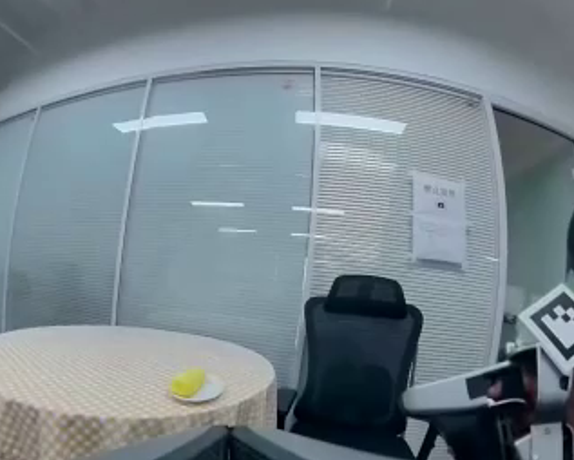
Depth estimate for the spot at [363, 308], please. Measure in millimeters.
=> Around 1181 mm.
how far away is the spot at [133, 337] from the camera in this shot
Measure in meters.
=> Around 0.926 m.
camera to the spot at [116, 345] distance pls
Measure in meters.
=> Around 0.773 m.
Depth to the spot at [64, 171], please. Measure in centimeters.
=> Around 156.2 cm.
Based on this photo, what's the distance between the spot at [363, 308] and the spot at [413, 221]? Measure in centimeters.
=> Around 61.5 cm.
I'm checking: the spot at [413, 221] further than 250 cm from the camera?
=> No.
